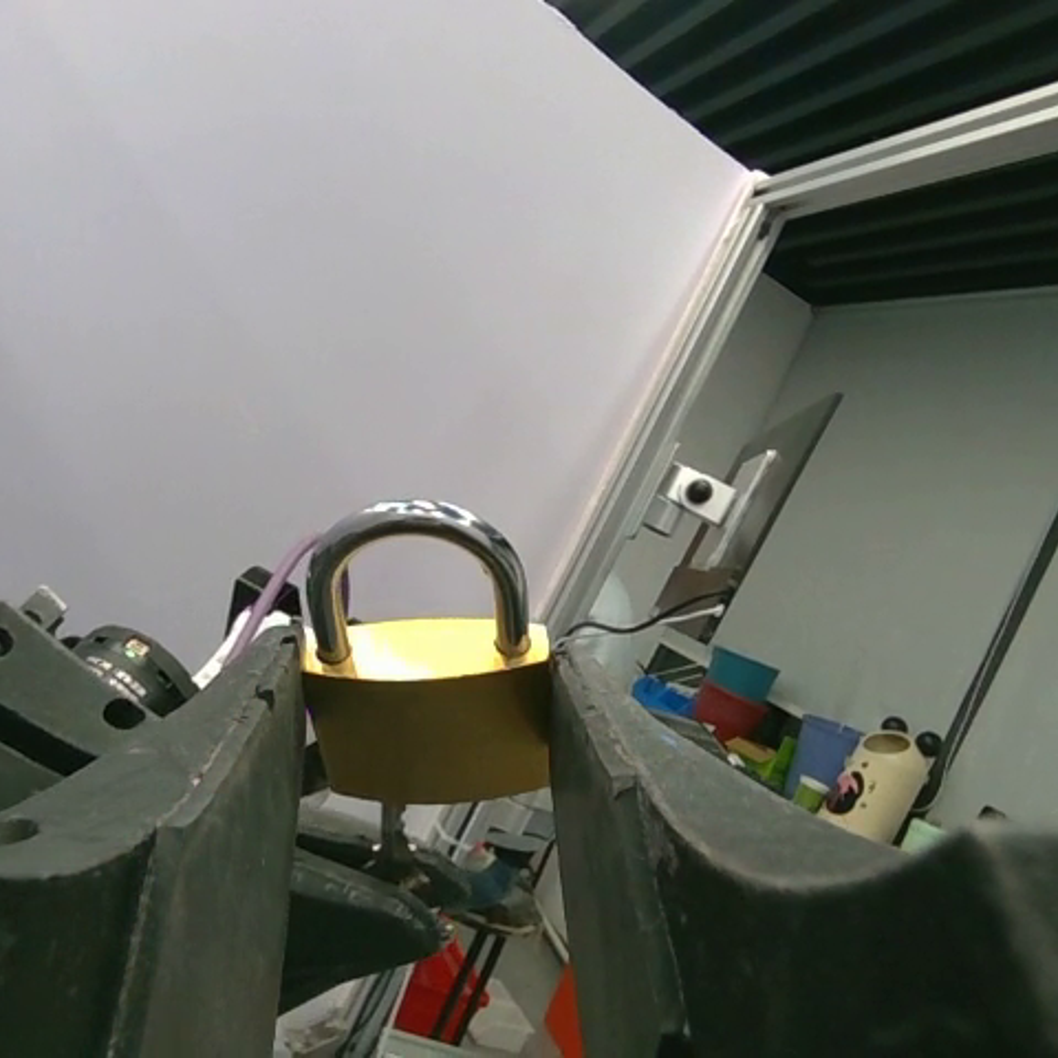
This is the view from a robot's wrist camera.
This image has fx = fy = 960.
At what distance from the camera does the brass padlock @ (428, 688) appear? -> 129 mm
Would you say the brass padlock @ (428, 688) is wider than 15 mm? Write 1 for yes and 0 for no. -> 1
